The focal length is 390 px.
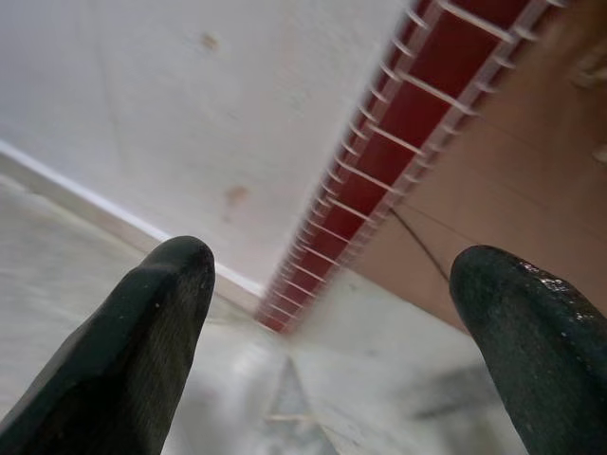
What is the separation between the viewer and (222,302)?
755 millimetres

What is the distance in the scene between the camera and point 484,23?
0.746ft

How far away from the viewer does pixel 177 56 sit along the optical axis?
0.39 m

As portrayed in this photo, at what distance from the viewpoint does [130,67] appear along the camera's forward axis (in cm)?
43.0

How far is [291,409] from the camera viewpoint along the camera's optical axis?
0.69 metres

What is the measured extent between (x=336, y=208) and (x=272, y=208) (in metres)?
0.12

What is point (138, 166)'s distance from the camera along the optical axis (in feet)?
1.88

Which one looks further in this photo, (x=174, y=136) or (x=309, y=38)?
(x=174, y=136)

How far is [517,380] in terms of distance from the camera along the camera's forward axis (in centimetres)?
7.4

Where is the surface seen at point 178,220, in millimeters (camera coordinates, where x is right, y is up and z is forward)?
(-212, 13, 642)

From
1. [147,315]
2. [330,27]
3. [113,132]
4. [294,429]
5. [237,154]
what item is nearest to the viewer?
[147,315]

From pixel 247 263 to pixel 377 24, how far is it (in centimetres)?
45.1

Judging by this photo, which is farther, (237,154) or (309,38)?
(237,154)

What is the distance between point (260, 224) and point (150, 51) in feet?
0.82

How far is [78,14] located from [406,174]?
381 mm

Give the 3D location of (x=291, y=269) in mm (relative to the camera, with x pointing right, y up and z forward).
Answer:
(-20, -59, 548)

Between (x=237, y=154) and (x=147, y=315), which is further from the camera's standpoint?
(x=237, y=154)

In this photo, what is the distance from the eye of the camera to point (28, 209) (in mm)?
760

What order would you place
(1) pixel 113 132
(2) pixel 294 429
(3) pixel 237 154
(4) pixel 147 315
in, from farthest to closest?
(2) pixel 294 429, (1) pixel 113 132, (3) pixel 237 154, (4) pixel 147 315

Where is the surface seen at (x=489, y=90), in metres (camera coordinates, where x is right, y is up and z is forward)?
(0.123, 0.093, 0.256)

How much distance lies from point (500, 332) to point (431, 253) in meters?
0.94

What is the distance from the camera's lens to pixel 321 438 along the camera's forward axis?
27.00 inches

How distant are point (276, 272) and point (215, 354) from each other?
0.719ft
